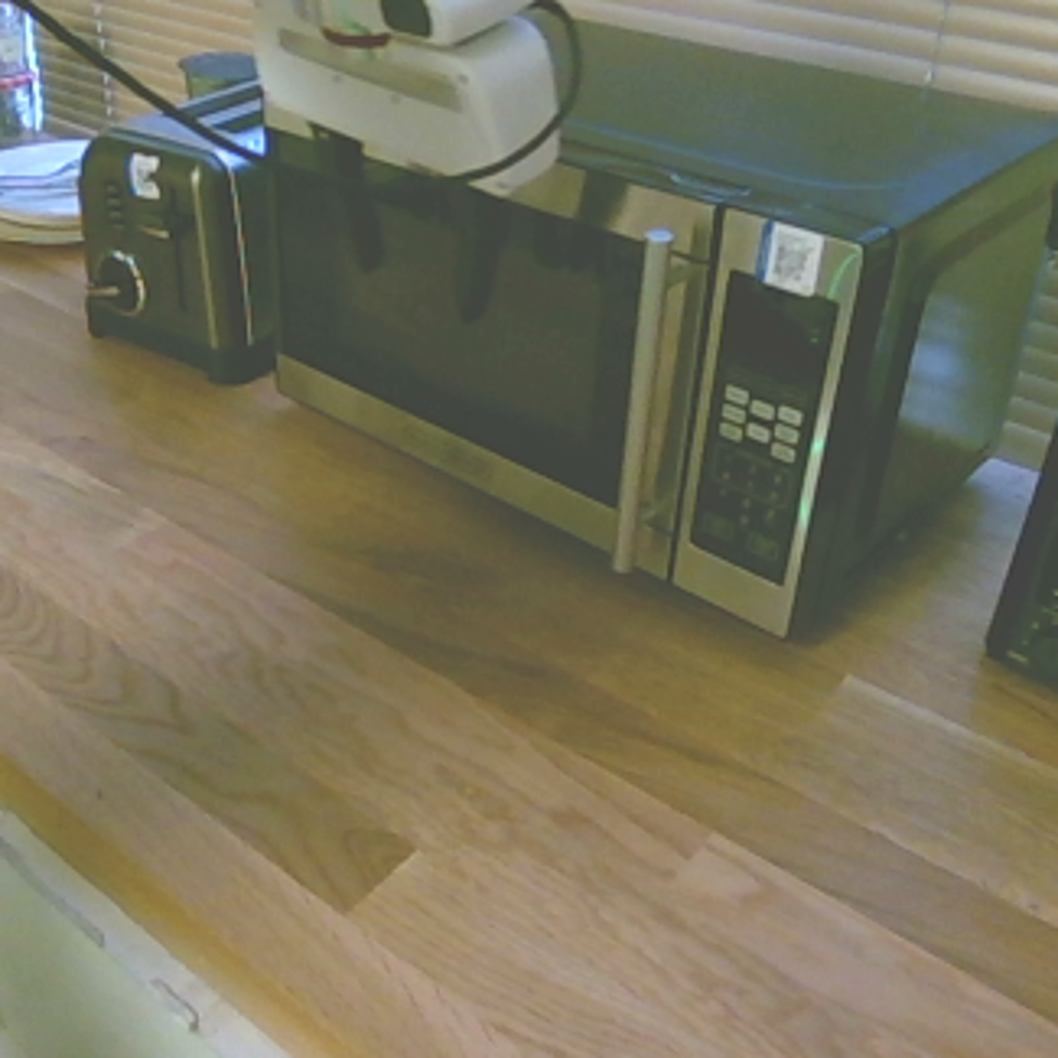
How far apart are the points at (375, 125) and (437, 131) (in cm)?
5.1
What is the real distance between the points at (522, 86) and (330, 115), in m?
0.144
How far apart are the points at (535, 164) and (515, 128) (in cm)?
2.3
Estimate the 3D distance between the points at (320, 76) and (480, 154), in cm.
12.2
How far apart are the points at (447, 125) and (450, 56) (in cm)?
4.7
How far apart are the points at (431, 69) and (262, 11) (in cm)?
13.4
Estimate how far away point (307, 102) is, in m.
0.701
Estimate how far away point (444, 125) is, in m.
0.615
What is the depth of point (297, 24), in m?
0.670
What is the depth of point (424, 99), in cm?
61.7
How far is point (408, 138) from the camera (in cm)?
64.4
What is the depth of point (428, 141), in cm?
63.2
